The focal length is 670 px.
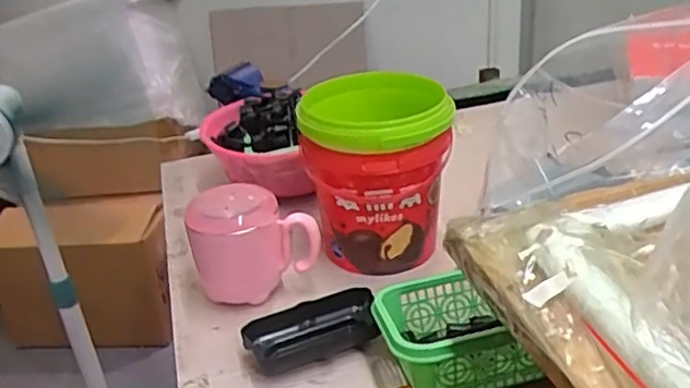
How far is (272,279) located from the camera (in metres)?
0.58

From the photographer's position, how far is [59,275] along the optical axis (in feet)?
3.76

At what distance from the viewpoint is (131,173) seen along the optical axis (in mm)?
1244

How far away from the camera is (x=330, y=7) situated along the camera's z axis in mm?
1807

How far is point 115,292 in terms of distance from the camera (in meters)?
1.65

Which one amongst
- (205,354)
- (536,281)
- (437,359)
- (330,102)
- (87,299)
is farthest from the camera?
(87,299)

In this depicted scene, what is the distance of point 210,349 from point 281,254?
97 millimetres

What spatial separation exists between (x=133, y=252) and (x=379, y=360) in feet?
3.93

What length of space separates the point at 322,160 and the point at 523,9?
1418mm

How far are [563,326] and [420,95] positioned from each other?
1.216ft

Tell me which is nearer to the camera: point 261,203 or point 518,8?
point 261,203

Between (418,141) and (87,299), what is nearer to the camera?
(418,141)

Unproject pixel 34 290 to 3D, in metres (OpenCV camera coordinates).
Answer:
(-0.767, 0.239, 1.656)

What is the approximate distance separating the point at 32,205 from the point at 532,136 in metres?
0.83

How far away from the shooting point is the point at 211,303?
60.1 cm

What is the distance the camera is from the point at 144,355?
5.579ft

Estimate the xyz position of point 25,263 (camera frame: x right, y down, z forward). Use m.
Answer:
(-0.765, 0.166, 1.607)

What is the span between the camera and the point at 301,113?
58.3cm

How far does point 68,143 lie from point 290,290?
697 mm

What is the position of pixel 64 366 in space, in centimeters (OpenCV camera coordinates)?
(-74.4, 46.0, 178.3)

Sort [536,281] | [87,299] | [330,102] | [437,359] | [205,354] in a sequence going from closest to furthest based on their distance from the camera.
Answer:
1. [536,281]
2. [437,359]
3. [205,354]
4. [330,102]
5. [87,299]

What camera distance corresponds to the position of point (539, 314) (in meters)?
0.34
